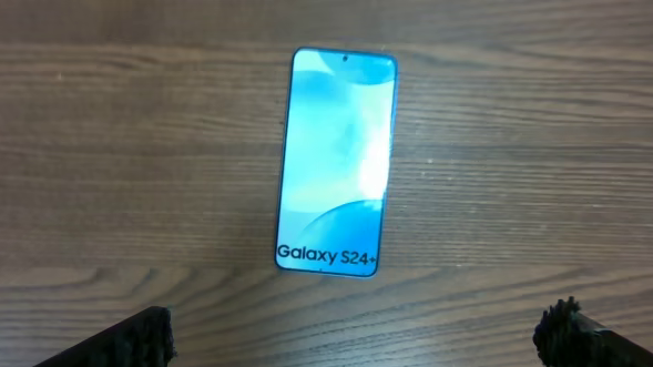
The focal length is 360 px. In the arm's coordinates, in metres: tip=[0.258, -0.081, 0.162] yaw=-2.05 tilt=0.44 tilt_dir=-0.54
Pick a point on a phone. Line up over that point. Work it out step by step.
Phone: at (343, 81)
Spot straight below the gripper: (337, 243)
Gap right in the picture ≈ 0.002 m
Gap up in the picture ≈ 0.114 m
Picture right, in the arm's axes = (cos(yaw), sin(yaw)) = (cos(-2.05), sin(-2.05)) = (-0.461, -0.887)
Picture up, in the arm's axes = (-sin(yaw), cos(yaw)) = (0.887, -0.461)
Move = gap right · picture right + gap up · picture up = 0.002 · (-0.461, -0.887) + 0.114 · (0.887, -0.461) = (0.100, -0.054) m
Target = tip + move = (0.258, -0.081) + (0.100, -0.054) = (0.358, -0.135) m
Distance to move = √(0.100² + (-0.054)²) = 0.114 m
Lined up before moving (within 0.02 m)? 0.114 ≥ 0.02, so no
